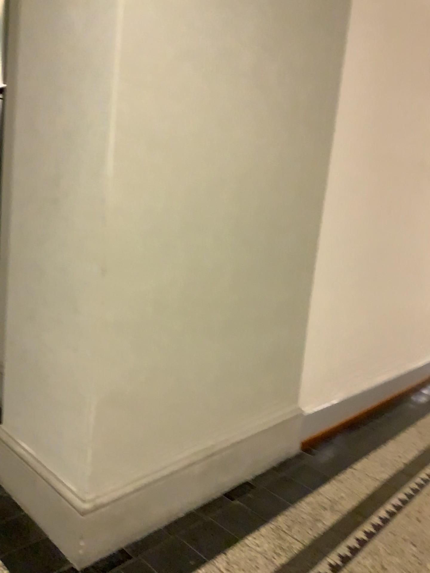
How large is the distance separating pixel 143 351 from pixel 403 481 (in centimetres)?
183

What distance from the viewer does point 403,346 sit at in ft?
12.8

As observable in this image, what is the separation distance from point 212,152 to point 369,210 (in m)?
1.50

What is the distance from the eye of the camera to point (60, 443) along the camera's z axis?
1.97 meters

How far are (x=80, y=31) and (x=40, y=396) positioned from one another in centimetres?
150

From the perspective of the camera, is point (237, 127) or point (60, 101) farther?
point (237, 127)

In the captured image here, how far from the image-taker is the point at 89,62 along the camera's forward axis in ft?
5.69

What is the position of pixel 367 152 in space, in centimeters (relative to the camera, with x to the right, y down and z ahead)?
(93, -78, 290)

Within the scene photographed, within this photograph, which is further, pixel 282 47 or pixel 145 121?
pixel 282 47

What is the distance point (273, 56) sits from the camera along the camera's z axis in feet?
6.85

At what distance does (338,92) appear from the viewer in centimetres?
253

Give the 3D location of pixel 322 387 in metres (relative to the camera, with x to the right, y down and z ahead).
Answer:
(0.69, 0.68, 3.01)

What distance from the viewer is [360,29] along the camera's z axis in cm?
258

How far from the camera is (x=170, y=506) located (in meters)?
2.08

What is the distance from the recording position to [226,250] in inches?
82.7

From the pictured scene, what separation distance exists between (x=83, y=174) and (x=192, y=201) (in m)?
0.43

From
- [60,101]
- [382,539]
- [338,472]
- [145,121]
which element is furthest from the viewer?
[338,472]

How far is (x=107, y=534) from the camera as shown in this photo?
1.86m

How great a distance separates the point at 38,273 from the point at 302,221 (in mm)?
1339

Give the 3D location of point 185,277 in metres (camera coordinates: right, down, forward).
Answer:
(-0.12, -0.01, 1.95)

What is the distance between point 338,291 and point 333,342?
1.11ft

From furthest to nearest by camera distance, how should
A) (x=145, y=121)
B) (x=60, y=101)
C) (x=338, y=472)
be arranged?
(x=338, y=472) → (x=60, y=101) → (x=145, y=121)

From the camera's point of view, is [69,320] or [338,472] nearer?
[69,320]
